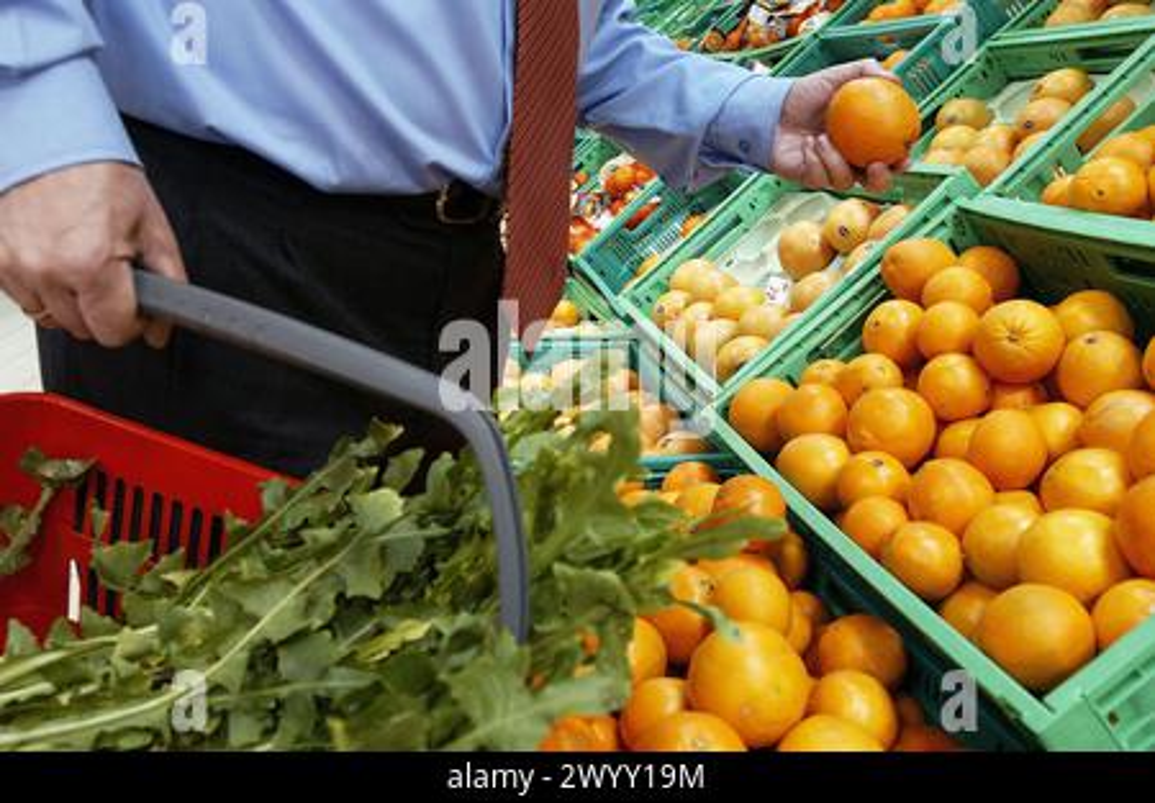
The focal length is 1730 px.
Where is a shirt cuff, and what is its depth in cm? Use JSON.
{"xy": [748, 124], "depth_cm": 147.7}
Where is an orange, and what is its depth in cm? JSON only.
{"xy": [750, 683], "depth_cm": 96.3}
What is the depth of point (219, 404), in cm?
130.1
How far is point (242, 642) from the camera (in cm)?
94.3
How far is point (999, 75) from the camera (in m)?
1.98
